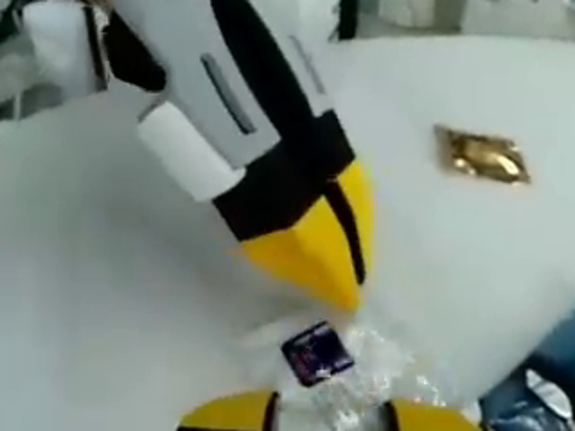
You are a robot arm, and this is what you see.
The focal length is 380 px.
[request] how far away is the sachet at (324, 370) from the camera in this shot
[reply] In camera coordinates, the sachet at (324, 370) has a depth of 13.0cm.
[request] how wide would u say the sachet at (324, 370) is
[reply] Width-wise, the sachet at (324, 370) comes in at 2.2cm.
